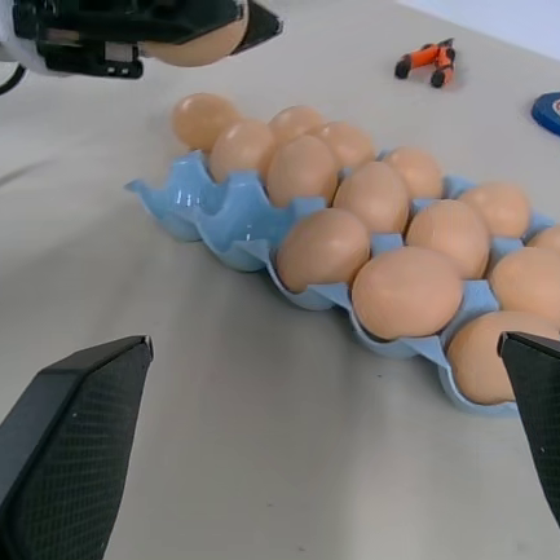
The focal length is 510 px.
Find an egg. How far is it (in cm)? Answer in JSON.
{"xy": [406, 294], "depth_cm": 21.1}
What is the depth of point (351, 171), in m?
0.299
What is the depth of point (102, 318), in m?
0.246
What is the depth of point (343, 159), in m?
0.304
